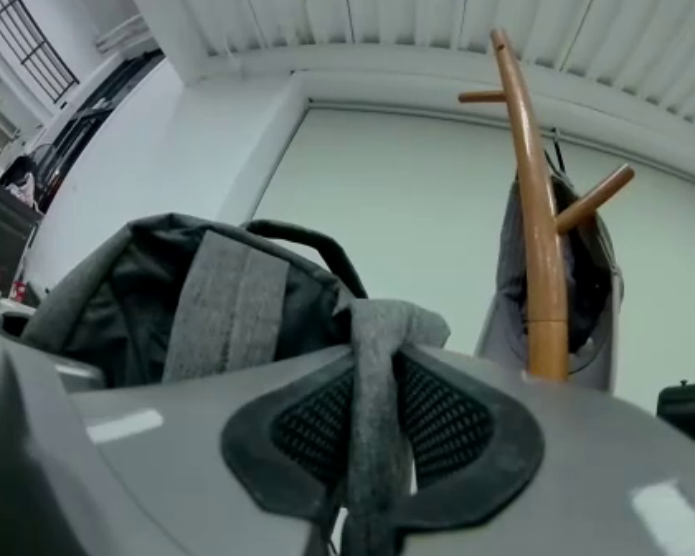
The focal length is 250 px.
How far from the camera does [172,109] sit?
1.623 meters

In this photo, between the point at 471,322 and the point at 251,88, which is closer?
the point at 471,322

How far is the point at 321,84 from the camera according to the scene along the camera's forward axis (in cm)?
135.9

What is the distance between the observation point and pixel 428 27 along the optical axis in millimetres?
963

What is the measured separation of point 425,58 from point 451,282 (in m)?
1.320

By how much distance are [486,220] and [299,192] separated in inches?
36.83

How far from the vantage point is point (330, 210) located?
1.167m

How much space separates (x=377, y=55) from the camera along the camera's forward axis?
44.88 inches

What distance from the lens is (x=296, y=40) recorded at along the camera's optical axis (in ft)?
4.242

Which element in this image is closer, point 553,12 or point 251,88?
point 553,12

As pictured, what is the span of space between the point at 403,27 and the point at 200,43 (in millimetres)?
1765

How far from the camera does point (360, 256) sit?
107.4cm

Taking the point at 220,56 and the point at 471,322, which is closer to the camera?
the point at 471,322

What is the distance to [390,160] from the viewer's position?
116.9 centimetres

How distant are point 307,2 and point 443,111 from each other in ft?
3.847

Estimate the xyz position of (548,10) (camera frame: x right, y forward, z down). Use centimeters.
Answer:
(110.8, 58.8, -147.7)

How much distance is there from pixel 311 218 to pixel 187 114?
147.5 cm

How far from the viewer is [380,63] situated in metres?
1.153

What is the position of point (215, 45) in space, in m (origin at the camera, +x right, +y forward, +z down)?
(-1.217, 1.430, -1.830)

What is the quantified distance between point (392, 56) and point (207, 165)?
1310 millimetres

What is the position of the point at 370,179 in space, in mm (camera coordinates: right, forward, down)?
(108, 1165, -491)
